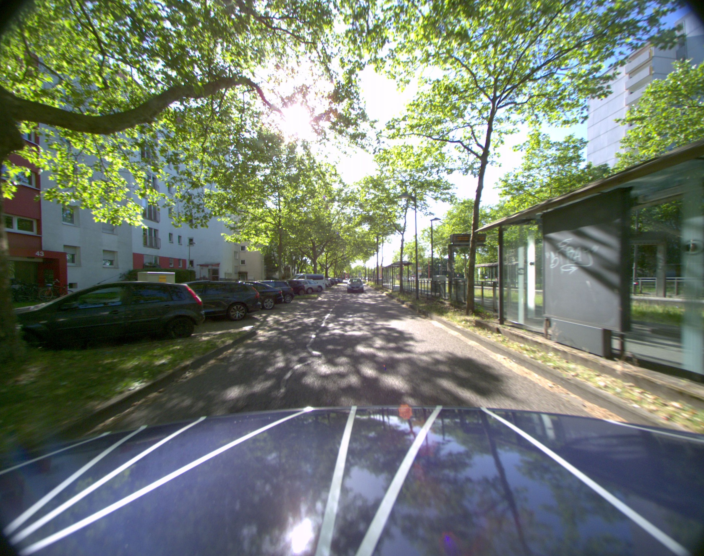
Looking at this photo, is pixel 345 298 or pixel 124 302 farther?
pixel 345 298

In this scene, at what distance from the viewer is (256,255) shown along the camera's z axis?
50839 mm

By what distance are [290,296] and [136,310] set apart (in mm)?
10237

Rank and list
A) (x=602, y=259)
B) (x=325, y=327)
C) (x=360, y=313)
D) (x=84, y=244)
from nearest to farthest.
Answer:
(x=602, y=259) → (x=325, y=327) → (x=360, y=313) → (x=84, y=244)

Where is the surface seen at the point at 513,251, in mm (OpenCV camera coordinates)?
(28188, -4544, 43783)

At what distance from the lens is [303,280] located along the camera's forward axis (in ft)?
81.1

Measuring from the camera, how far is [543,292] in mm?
4402

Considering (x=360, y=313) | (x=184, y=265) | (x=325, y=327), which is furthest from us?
(x=184, y=265)

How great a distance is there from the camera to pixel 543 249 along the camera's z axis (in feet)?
14.4

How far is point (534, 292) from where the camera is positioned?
5832 mm

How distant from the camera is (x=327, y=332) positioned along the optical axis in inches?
315

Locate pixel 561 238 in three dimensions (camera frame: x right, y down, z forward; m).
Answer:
(3.39, -0.63, 4.04)

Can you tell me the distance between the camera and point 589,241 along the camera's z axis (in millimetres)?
3582

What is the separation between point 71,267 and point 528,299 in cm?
2584

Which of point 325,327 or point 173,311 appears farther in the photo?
point 325,327

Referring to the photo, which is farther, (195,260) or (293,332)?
(195,260)

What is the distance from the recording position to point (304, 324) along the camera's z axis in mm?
9223

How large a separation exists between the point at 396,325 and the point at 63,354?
27.6 ft

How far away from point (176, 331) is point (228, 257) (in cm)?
3029

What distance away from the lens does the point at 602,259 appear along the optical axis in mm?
3351

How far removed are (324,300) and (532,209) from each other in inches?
808

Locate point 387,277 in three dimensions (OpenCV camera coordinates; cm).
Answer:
(375, -2, 2684)

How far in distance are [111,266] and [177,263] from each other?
878cm
